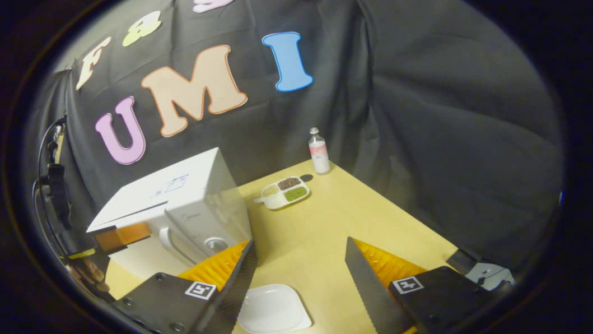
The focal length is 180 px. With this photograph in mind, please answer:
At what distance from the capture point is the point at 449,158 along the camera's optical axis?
526mm

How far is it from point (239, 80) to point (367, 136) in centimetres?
66.6

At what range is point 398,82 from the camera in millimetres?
607

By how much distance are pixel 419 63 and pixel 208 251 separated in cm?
95.0

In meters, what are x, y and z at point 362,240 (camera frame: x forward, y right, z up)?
(0.366, 0.153, -0.193)

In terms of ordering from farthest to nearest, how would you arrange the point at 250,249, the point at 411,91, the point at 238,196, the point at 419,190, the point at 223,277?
the point at 419,190 > the point at 411,91 > the point at 238,196 > the point at 250,249 > the point at 223,277

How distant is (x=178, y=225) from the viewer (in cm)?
24.5

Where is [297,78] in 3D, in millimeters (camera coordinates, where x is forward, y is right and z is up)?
(631, 4, 396)

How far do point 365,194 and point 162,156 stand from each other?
0.766 meters

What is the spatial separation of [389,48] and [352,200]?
753mm

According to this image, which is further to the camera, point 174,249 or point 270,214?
point 270,214

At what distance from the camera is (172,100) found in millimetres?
501

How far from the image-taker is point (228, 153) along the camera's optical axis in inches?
26.46

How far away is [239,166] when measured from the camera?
28.01 inches

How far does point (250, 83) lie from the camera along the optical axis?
1.910ft

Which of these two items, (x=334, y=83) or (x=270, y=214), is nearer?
(x=270, y=214)

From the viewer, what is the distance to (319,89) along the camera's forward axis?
0.674 metres

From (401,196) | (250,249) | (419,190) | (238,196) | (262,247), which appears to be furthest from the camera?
(401,196)

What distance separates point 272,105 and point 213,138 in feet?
0.878

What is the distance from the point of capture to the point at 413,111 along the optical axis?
0.611m

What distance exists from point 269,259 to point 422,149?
761 mm

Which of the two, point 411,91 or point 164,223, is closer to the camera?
point 164,223

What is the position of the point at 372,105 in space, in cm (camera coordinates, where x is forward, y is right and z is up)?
(79.3, 37.9, 35.3)
